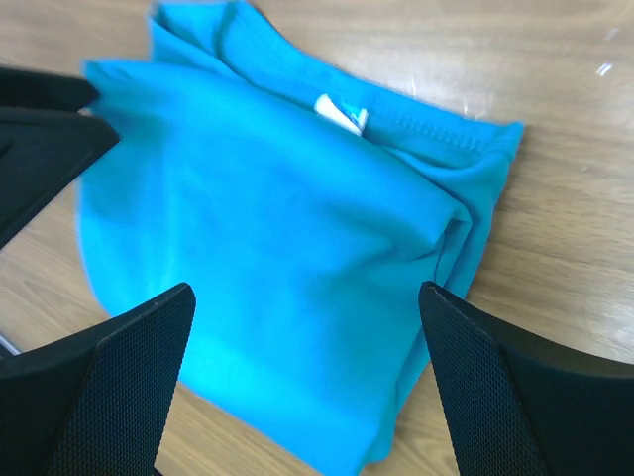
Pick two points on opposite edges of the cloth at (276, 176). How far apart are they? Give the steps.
Actual size ≈ 18.7 cm
Edge pixels: (186, 384), (326, 64)
Size in pixels = √((326 − 186)² + (384 − 64)²) = 349 px
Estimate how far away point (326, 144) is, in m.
0.167
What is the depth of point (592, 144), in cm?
14.0
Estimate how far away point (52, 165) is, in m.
0.148
